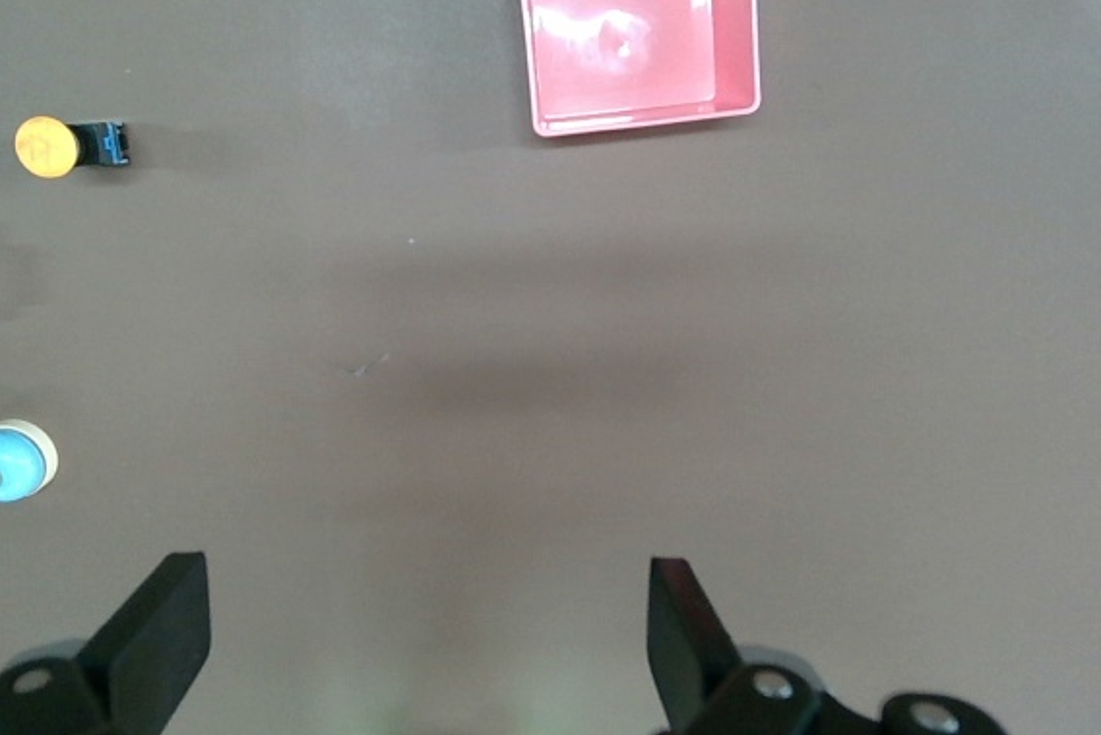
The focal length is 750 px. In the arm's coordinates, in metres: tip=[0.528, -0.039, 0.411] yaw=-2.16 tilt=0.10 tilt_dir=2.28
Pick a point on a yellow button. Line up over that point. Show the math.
Yellow button: pixel (47, 146)
Going straight down, the gripper lands at: (480, 266)
Gap right in the image ≈ -0.275 m
Gap up in the image ≈ 0.094 m
Image right, in the arm's axes = (cos(yaw), sin(yaw)) = (cos(-2.16), sin(-2.16)) = (-0.556, -0.831)
Image up, in the arm's axes = (-sin(yaw), cos(yaw)) = (0.831, -0.556)
Move = gap right × image right + gap up × image up = -0.275 × (-0.556, -0.831) + 0.094 × (0.831, -0.556) = (0.231, 0.176) m
Target = tip + move = (0.528, -0.039) + (0.231, 0.176) = (0.759, 0.137) m
Length of the move = √(0.231² + 0.176²) = 0.290 m
Already lined up (within 0.02 m)? 0.290 ≥ 0.02, so no
